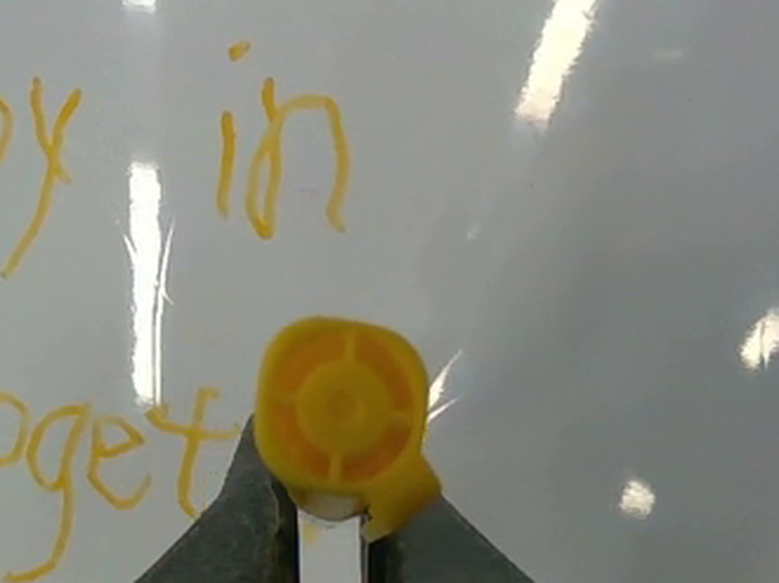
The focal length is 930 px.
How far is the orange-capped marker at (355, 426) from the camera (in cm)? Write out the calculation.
Real size: about 1.4 cm
Endpoints: (256, 439), (427, 418)
Size in the image = sqrt((427 - 256)^2 + (439 - 418)^2) = 172 px
Distance from the camera = focal length * real size / size in the image = 930 * 1.4 / 172 = 7.6 cm
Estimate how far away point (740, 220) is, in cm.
19.2
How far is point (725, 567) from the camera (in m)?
0.21
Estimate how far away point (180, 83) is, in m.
0.22
